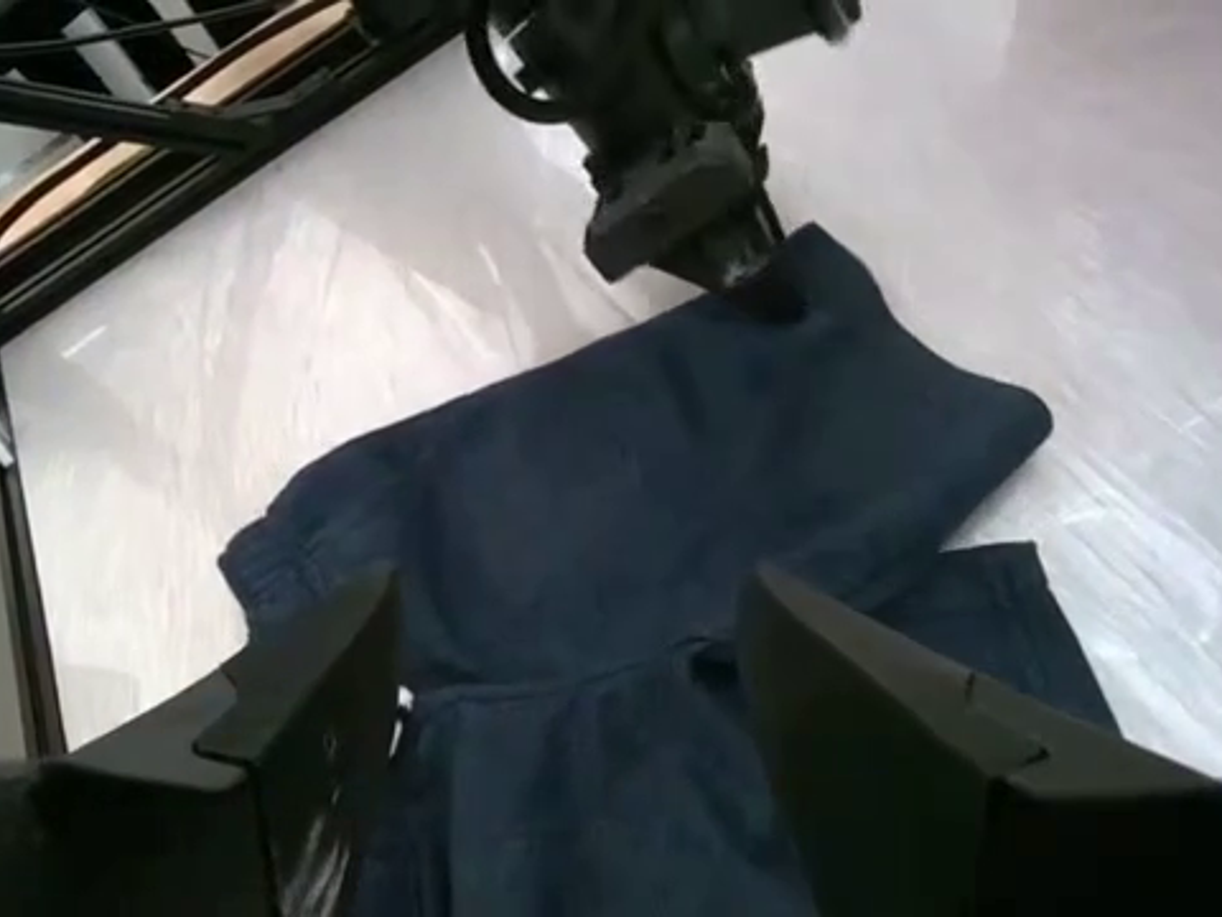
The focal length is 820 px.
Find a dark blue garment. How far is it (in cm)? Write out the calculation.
Position in the image: (574, 505)
Edge pixels: (561, 361), (791, 850)
Size in the image = √((791 - 561)² + (850 - 361)²) = 540 px
Real size ≈ 22.0 cm
Depth = focal length · real size / size in the image = 820 · 22.0 / 540 = 33.4 cm
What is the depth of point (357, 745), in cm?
8.2
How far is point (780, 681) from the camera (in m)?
0.091
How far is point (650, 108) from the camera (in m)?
0.302
